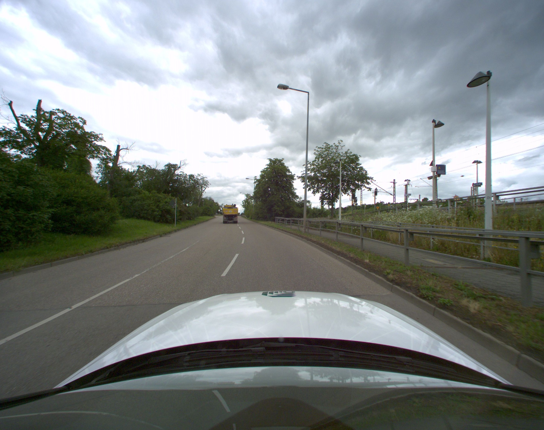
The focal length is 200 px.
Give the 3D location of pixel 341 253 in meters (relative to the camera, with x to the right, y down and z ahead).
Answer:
(2.26, 1.36, 7.01)

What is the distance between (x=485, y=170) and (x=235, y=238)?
40.1 ft

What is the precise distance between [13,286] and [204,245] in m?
6.22

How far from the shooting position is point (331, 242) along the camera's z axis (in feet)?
30.1

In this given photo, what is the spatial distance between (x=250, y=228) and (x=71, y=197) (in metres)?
15.2

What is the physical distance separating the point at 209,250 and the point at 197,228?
1637 centimetres

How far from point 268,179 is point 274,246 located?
85.9 feet

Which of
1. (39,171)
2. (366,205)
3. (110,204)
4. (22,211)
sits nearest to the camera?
(22,211)

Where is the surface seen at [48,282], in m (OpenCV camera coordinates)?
(-5.69, 1.69, 5.10)

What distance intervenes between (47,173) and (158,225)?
1154 centimetres

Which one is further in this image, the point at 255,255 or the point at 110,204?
the point at 110,204

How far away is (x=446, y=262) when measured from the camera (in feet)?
19.7

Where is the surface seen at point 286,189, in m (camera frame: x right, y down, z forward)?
(1.87, -4.15, 35.42)

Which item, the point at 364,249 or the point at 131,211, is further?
the point at 131,211

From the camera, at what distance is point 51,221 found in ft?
26.0

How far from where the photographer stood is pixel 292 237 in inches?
541

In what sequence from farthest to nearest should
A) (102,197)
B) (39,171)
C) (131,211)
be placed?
(131,211)
(102,197)
(39,171)

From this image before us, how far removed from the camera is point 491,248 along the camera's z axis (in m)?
6.36

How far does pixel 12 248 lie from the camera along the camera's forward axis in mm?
6870

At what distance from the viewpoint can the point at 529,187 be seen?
302 inches

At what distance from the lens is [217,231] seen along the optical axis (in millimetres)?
20191

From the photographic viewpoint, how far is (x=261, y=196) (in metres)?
36.9

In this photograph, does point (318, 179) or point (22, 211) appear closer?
point (22, 211)
